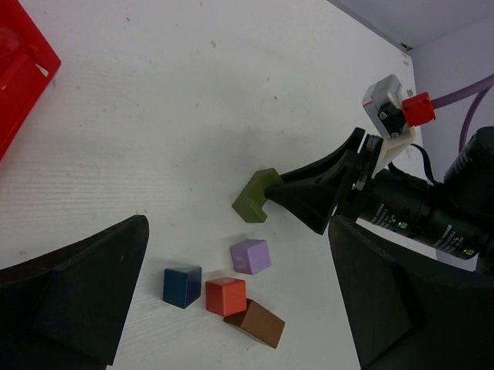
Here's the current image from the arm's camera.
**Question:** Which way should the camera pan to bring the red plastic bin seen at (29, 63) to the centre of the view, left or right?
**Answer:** left

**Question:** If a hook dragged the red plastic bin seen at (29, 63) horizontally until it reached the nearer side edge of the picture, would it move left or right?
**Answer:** left

